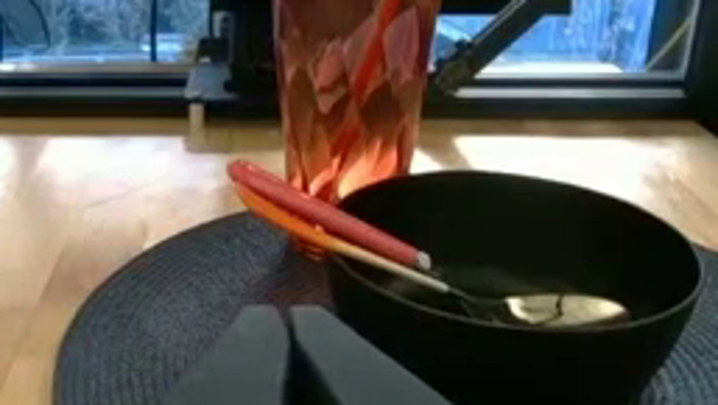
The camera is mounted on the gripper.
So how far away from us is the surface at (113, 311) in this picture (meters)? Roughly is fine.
0.44 m.
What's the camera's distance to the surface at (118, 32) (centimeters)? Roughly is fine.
About 317 cm from the camera.
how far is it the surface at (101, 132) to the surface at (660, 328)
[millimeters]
approx 459 mm
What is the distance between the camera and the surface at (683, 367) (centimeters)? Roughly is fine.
44 cm or so.
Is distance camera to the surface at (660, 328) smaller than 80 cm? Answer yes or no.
yes
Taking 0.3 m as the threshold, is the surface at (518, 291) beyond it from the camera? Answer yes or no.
yes
